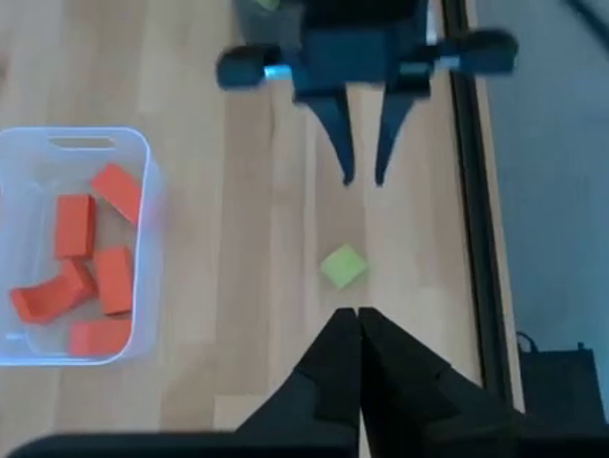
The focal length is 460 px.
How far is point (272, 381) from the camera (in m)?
0.420
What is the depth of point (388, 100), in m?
0.291
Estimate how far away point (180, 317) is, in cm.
43.3
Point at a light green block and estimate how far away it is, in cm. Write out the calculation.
Position in the image: (345, 265)
Edge pixels: (328, 279), (357, 254)
Apparent size = √((357 - 328)² + (279 - 254)²) = 38 px
True size ≈ 3.8 cm
Depth = focal length × true size / apparent size = 460 × 3.8 / 38 = 46.0 cm
